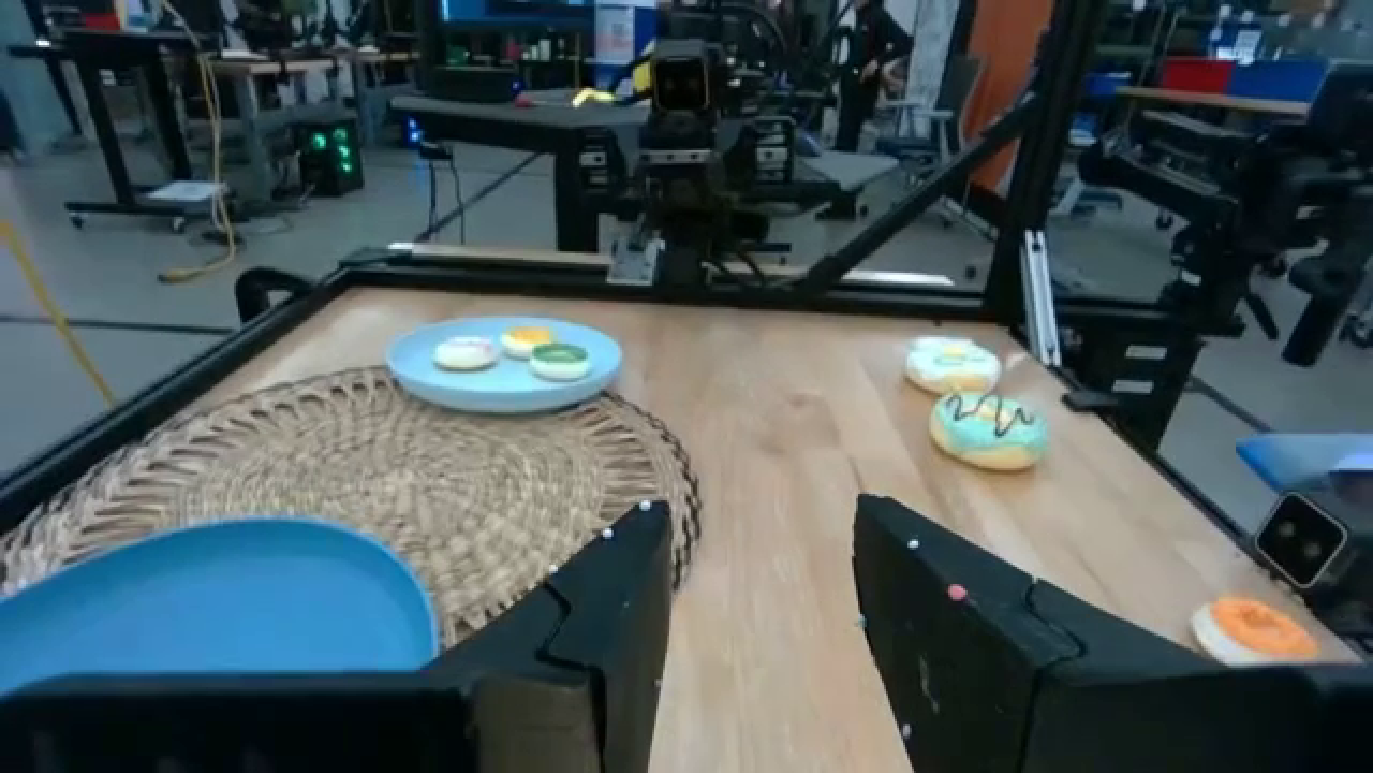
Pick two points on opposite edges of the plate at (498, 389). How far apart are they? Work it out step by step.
Physical size ≈ 17.7 cm
Edge pixels: (389, 366), (618, 366)
Apparent size = 618 - 389 = 229 px
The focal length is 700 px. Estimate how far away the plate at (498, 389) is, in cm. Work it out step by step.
Depth = focal length · physical size / apparent size = 700 · 17.7 / 229 = 54.1 cm
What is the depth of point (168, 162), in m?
3.72
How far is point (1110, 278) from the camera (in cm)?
304.4
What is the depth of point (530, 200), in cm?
398.0
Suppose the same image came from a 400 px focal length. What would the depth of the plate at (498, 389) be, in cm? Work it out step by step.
Depth = focal length · physical size / apparent size = 400 · 17.7 / 229 = 30.9 cm
